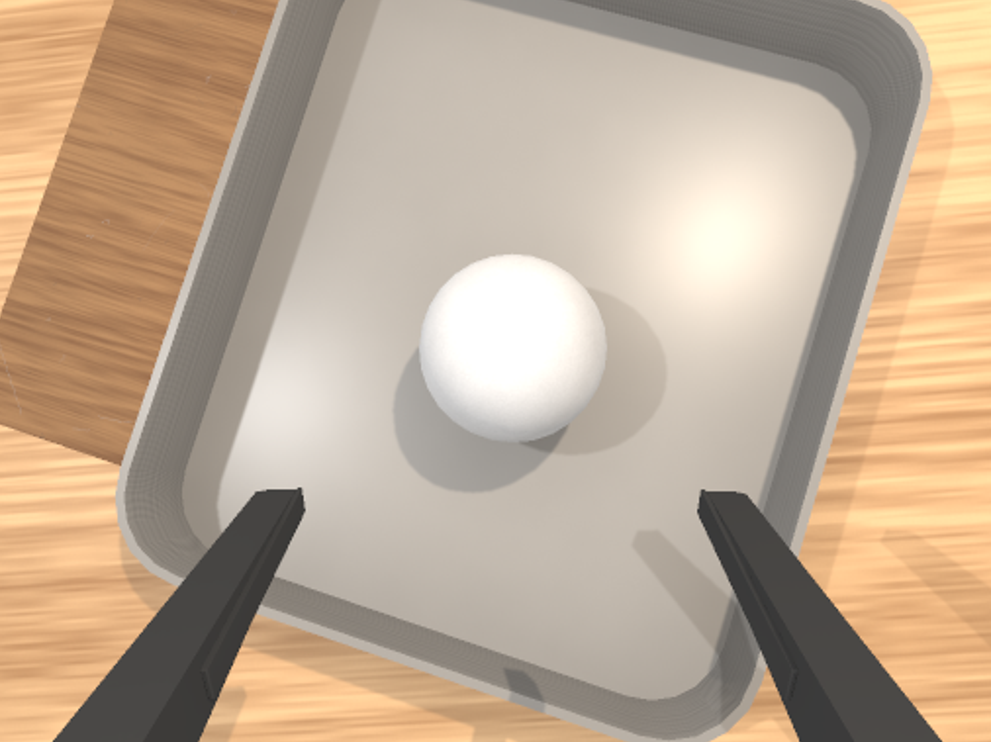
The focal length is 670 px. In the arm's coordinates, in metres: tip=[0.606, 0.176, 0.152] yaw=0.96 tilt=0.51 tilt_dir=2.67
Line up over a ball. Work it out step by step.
Ball: pixel (512, 347)
Going straight down, the gripper lands at: (528, 479)
Gap right in the picture ≈ -0.003 m
Gap up in the picture ≈ 0.039 m
Picture right, in the arm's axes = (cos(yaw), sin(yaw)) = (cos(0.96), sin(0.96)) = (0.574, 0.819)
Picture up, in the arm's axes = (-sin(yaw), cos(yaw)) = (-0.819, 0.574)
Move = gap right * picture right + gap up * picture up = -0.003 * (0.574, 0.819) + 0.039 * (-0.819, 0.574) = (-0.034, 0.020) m
Goal = tip + move = (0.606, 0.176) + (-0.034, 0.020) = (0.572, 0.196) m
Distance to move = sqrt((-0.034)^2 + 0.020^2) = 0.039 m
Lined up to begin with (within 0.02 m)? 0.039 >= 0.02, so no
